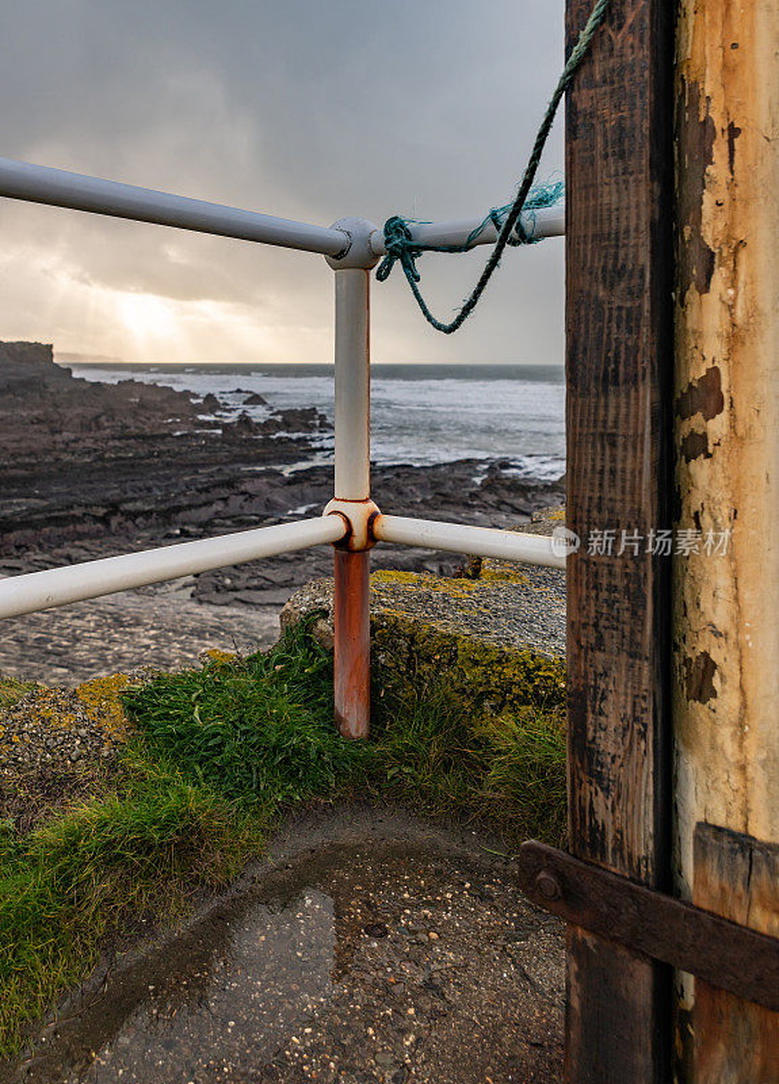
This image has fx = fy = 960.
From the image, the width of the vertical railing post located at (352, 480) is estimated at 0.07 m.
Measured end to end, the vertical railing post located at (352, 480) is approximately 1.08 m.
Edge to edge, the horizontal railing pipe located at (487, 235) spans 0.05 m.
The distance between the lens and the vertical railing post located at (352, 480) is 2.02 m.
